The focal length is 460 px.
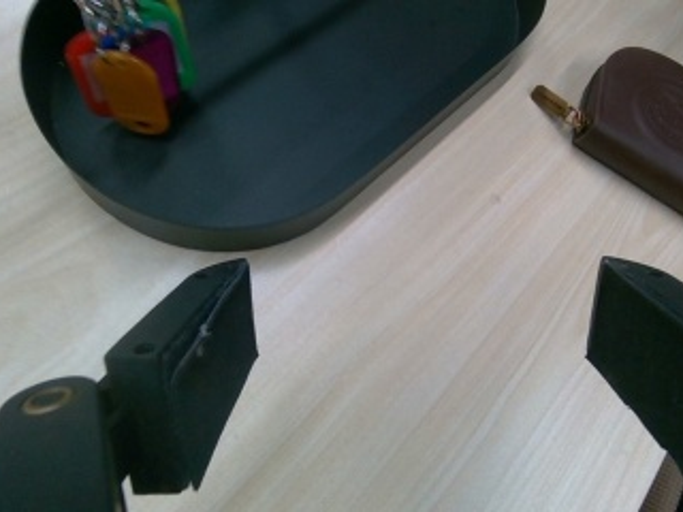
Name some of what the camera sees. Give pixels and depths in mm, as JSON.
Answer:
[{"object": "brown zipped pouch", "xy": [673, 126], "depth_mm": 256}, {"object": "black oval tray", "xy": [278, 201], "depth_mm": 223}]

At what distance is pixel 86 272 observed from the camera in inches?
7.75

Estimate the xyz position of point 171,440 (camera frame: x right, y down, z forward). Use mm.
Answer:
(-24, 27, 69)

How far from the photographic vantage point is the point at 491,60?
0.278 meters

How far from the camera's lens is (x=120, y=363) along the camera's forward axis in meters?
0.066

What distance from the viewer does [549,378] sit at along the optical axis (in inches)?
8.67

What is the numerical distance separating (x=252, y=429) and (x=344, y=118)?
15.7 centimetres

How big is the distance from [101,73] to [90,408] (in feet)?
0.518

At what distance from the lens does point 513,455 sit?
0.205m

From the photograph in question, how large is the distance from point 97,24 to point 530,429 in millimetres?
242

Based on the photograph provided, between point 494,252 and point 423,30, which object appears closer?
point 494,252

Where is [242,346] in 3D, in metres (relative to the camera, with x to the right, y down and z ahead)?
(-0.019, 0.018, 0.093)

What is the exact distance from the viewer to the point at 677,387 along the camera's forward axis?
6.9 centimetres

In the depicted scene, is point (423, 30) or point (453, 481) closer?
point (453, 481)

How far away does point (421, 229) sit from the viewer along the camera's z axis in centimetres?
23.3

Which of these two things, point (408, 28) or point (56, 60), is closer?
point (56, 60)

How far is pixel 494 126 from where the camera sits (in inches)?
10.36

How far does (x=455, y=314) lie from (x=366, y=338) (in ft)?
0.153
